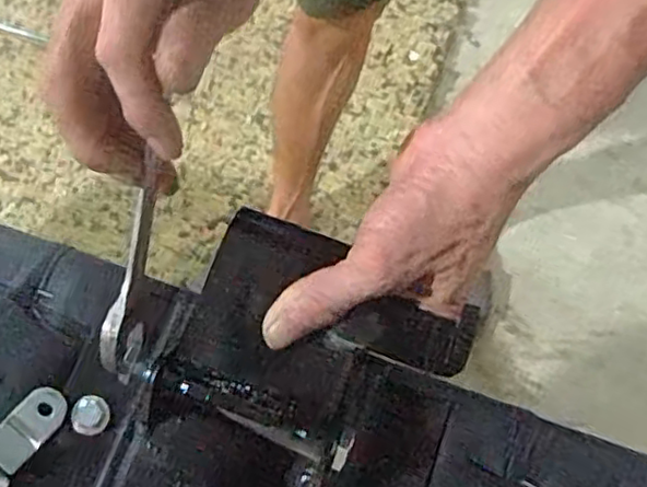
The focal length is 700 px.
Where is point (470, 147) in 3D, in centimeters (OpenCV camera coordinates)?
(5.8, -3.8, 29.0)

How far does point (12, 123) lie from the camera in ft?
3.609

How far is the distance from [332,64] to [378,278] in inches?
21.77

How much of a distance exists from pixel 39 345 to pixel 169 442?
8.7cm

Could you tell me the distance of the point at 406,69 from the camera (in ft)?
3.864

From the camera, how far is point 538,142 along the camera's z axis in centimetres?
28.8

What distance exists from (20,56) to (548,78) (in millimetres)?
1078

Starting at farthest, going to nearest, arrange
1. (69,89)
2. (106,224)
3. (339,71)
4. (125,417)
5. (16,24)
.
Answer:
1. (16,24)
2. (106,224)
3. (339,71)
4. (125,417)
5. (69,89)

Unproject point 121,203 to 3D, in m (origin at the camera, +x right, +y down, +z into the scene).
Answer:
(-0.308, -0.062, 1.043)

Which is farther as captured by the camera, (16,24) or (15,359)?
(16,24)

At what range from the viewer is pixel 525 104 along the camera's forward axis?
0.290 m

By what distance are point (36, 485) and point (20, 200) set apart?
32.68 inches

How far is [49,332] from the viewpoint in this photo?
34.5 centimetres

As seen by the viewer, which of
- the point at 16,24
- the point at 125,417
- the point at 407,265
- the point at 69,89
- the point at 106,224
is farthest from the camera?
the point at 16,24

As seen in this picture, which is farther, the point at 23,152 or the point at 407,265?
the point at 23,152

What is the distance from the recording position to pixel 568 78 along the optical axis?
0.288 meters

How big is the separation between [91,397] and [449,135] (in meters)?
0.207

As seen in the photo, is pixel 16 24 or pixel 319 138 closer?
pixel 319 138

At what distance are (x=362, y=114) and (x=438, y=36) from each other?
19.7cm

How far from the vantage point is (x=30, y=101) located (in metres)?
1.116

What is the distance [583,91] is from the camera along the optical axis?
287mm

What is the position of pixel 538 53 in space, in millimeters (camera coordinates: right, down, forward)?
(84, -75, 293)

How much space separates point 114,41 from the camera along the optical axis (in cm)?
25.5
